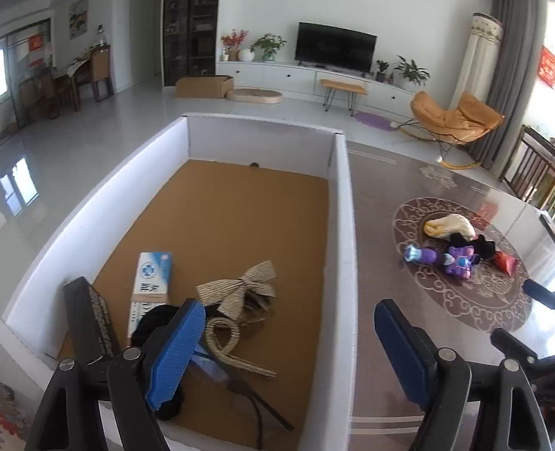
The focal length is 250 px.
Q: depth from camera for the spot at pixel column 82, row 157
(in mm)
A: 1618 millimeters
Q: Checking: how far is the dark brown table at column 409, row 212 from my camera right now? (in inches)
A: 15.9 inches
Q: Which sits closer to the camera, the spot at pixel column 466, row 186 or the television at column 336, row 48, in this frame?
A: The spot at pixel column 466, row 186
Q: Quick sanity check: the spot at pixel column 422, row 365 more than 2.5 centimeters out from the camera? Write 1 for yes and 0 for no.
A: 1
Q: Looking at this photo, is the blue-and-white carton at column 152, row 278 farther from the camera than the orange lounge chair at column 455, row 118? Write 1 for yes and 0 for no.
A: 0
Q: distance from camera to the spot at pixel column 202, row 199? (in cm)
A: 37.4 centimeters
